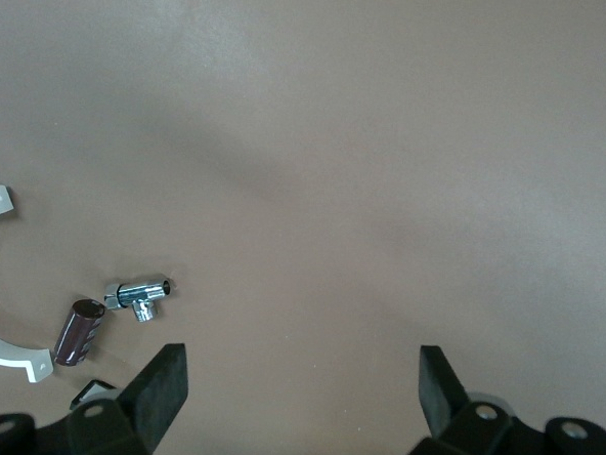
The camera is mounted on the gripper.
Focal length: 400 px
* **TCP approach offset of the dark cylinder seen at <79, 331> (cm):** 21.3
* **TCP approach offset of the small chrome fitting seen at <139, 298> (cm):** 21.2
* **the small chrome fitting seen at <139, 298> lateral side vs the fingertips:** left
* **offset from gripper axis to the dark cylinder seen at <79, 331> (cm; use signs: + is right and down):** (-23.2, 6.8)
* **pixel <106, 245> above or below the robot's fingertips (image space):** above
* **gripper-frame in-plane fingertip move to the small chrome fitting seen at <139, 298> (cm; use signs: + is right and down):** (-17.0, 3.4)
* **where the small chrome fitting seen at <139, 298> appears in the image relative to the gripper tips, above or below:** above
